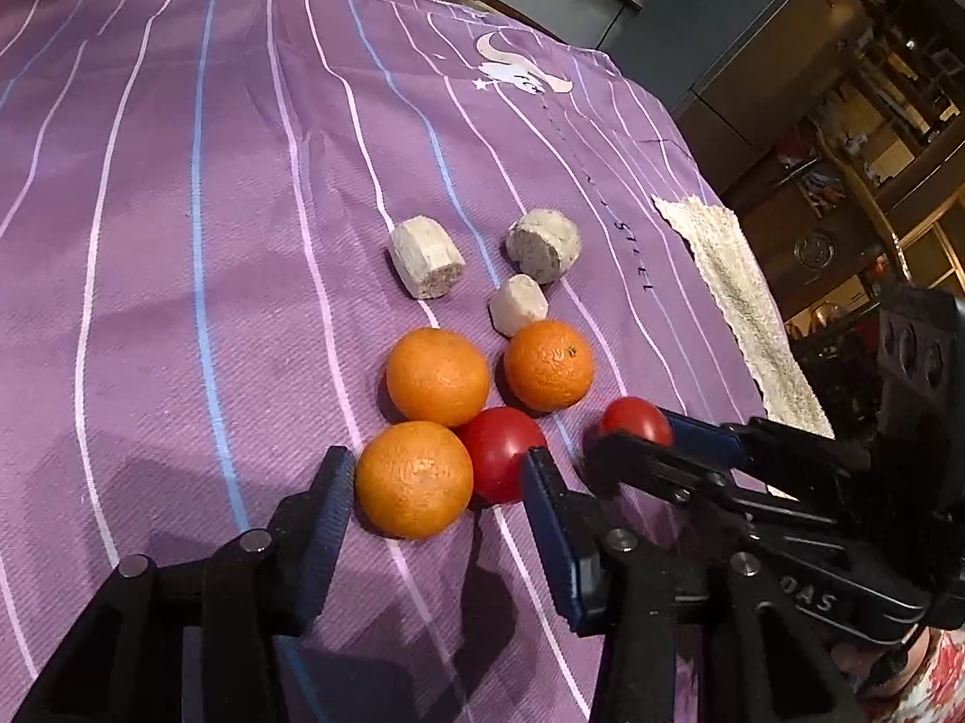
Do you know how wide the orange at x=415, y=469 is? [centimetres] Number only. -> 3.4
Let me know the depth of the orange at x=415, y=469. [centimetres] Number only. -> 11.1
